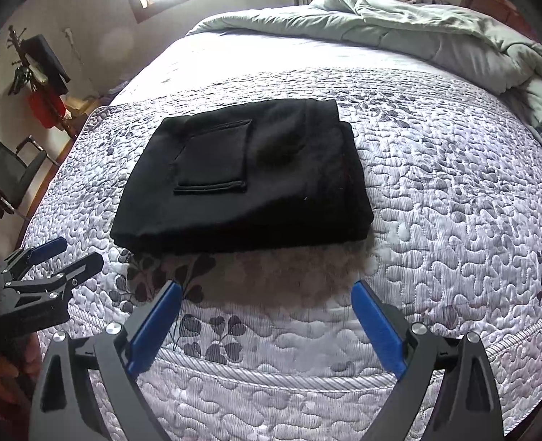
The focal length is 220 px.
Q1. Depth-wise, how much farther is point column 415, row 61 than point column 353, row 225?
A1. 25.2 cm

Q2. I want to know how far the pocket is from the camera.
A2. 23.5 cm

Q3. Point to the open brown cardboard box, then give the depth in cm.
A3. can't see any open brown cardboard box

